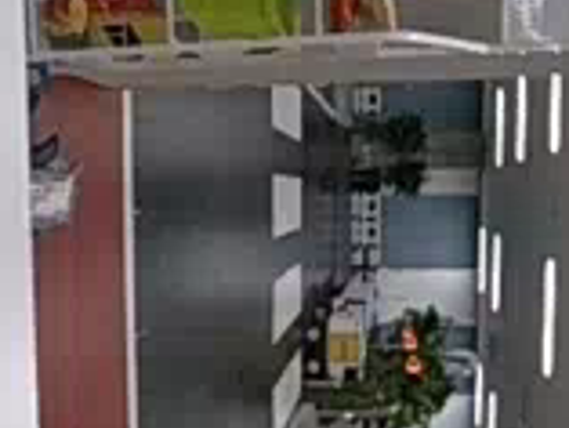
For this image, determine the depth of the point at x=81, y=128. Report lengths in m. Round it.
About 2.7 meters from the camera.
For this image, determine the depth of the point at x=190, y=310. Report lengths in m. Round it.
About 4.1 meters from the camera.
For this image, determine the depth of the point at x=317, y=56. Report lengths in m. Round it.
About 2.3 meters from the camera.
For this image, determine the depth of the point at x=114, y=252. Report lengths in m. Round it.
About 3.0 meters from the camera.
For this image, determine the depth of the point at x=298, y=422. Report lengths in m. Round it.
About 7.7 meters from the camera.
